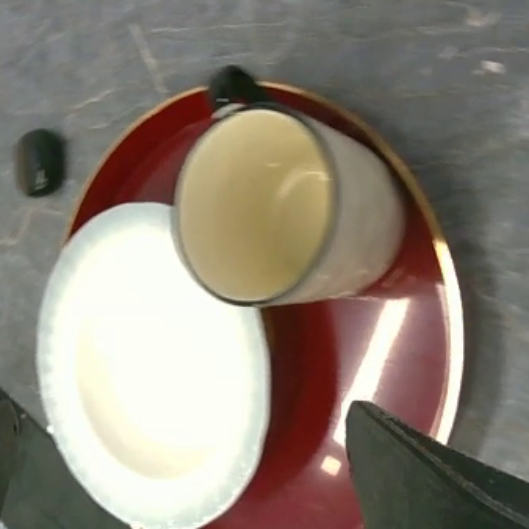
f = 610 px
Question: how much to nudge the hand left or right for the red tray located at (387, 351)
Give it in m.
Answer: From here, 0.11 metres to the right.

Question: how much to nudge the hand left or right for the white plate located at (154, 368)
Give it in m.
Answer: From here, 0.02 metres to the left.

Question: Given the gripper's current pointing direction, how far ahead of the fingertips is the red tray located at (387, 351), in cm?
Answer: Estimated 12 centimetres.

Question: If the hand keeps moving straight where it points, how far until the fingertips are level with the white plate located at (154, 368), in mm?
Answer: Still 170 millimetres.

